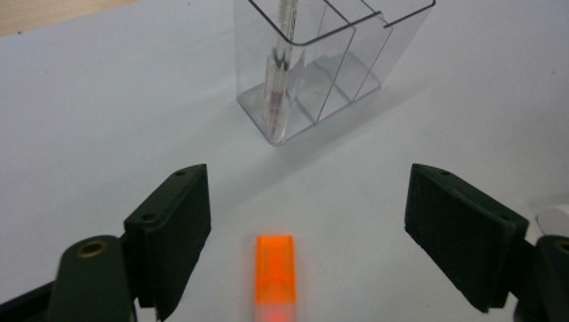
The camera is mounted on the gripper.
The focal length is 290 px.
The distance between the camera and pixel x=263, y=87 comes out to 0.19 m.
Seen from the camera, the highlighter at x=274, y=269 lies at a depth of 0.18 m.
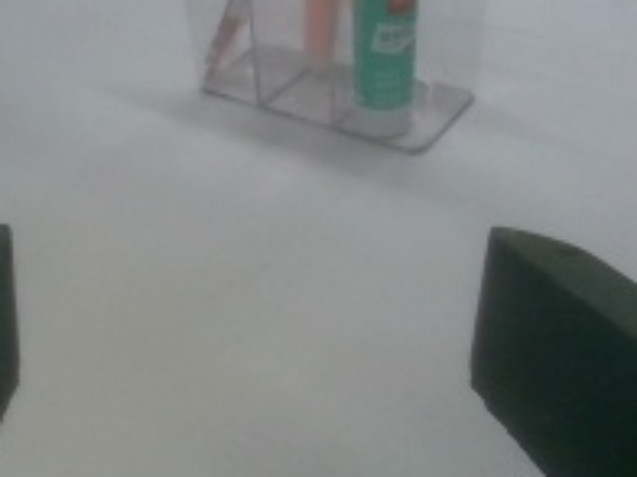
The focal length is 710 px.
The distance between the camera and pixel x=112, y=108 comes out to 0.36 m.
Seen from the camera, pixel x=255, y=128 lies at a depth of 0.34 m.
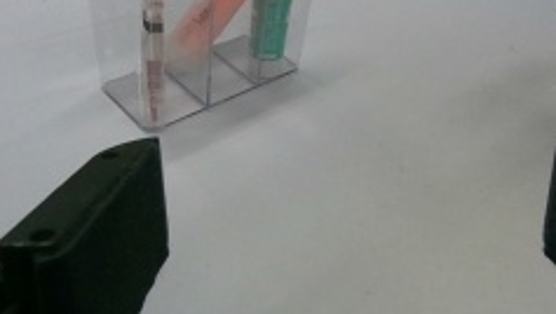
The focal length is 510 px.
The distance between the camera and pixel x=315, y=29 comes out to 0.42 m.
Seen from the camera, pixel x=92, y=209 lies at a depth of 0.07 m.
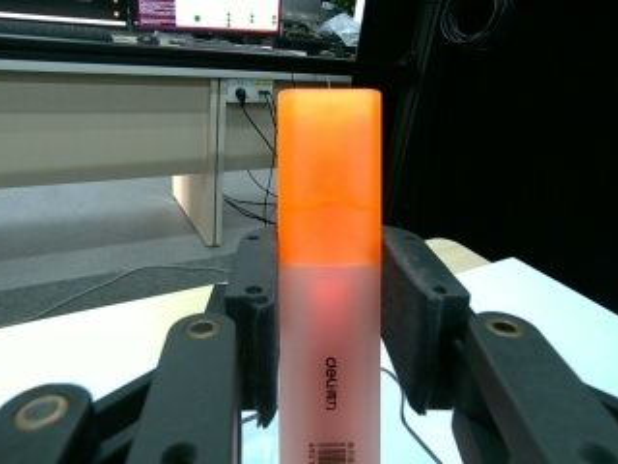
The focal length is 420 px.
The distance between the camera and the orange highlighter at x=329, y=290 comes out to 0.08 m.
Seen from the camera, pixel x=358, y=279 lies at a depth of 0.08 m.
